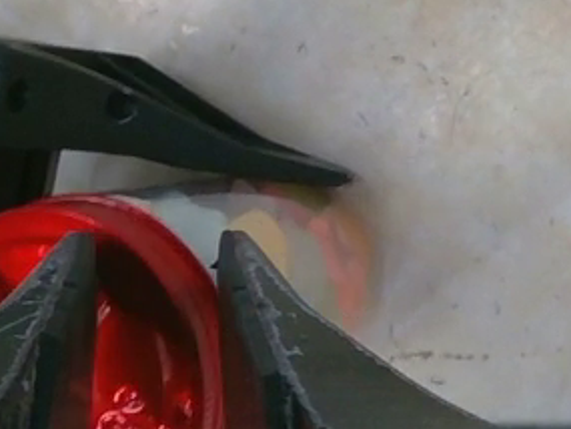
From this vantage point, how far off is the point at <119, 293>? Answer in a sentence. I'd estimate 0.150 m.
From this vantage point, how far off is the point at <315, 411>? Answer in a sentence. I'd estimate 0.079 m.
From this vantage point, how far off is the point at <555, 5>? Answer in a sentence. I'd estimate 0.237 m.
